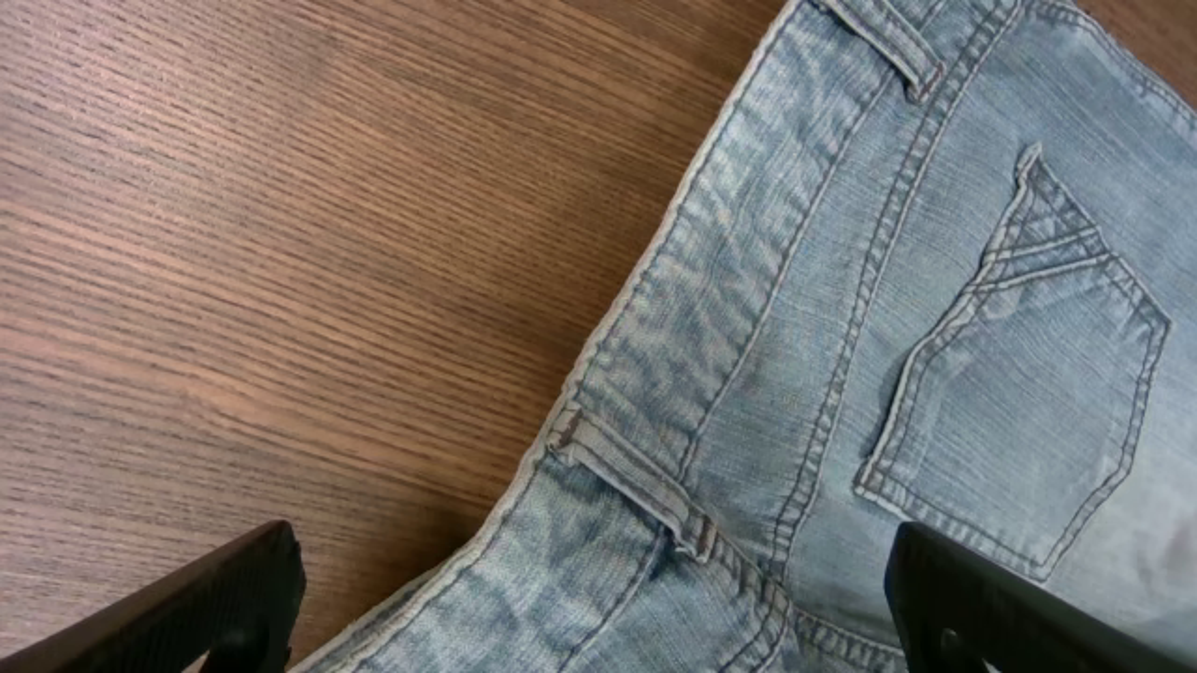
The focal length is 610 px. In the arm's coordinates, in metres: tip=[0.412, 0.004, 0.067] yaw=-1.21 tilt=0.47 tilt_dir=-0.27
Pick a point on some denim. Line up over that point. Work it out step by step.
Denim: pixel (891, 352)
Where the gripper would land: (515, 433)
Offset right in the picture ≈ 0.128 m
Offset up in the picture ≈ 0.020 m
Picture right, in the arm's axes = (cos(yaw), sin(yaw)) = (cos(-1.21), sin(-1.21)) = (0.353, -0.936)
Picture up, in the arm's axes = (-sin(yaw), cos(yaw)) = (0.936, 0.353)
Move = offset right × picture right + offset up × picture up = 0.128 × (0.353, -0.936) + 0.020 × (0.936, 0.353) = (0.064, -0.113) m
Target = tip + move = (0.412, 0.004) + (0.064, -0.113) = (0.476, -0.109) m
Distance to move = √(0.064² + (-0.113)²) = 0.130 m
Lined up to begin with (within 0.02 m)? 0.130 ≥ 0.02, so no
